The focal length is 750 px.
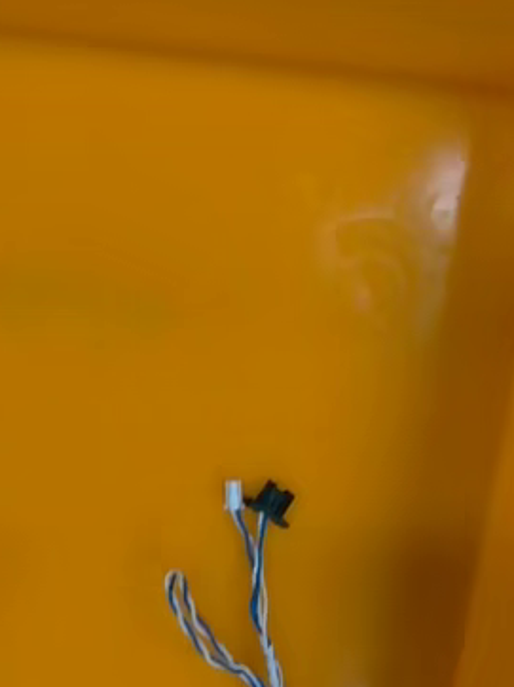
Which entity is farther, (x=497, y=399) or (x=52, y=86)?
(x=497, y=399)

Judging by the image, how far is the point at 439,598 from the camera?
232mm

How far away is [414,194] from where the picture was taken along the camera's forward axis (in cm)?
21.4

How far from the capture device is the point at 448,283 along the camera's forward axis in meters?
0.22

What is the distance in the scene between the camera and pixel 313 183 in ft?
0.68

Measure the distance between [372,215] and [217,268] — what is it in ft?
0.15

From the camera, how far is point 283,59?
7.82 inches

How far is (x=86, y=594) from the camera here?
0.688ft

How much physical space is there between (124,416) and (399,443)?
0.08 m

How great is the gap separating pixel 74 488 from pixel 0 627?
0.156ft

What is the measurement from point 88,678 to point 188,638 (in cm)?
3.3

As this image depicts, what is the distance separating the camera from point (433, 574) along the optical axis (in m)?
0.23

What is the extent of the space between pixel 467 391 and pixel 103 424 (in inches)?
4.17

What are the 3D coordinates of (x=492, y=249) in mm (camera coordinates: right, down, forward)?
(66, -26, 221)

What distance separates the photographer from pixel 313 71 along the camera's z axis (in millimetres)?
203

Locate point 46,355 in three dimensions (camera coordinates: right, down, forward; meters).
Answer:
(-0.057, 0.003, 0.199)

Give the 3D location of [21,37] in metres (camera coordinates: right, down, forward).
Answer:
(-0.058, -0.076, 0.186)

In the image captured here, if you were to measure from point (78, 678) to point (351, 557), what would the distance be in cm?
9.0

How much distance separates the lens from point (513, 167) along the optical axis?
0.22m

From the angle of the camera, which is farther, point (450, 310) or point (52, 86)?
point (450, 310)

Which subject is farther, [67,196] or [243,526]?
[243,526]
